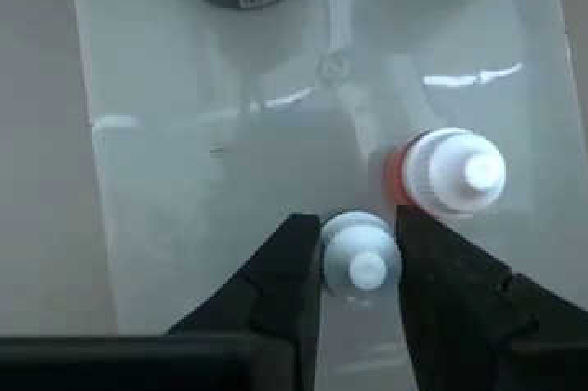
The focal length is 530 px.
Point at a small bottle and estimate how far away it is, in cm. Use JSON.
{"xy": [362, 255], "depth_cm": 9.0}
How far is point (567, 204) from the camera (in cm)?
13.6
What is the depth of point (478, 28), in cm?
13.8
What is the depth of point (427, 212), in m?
0.107
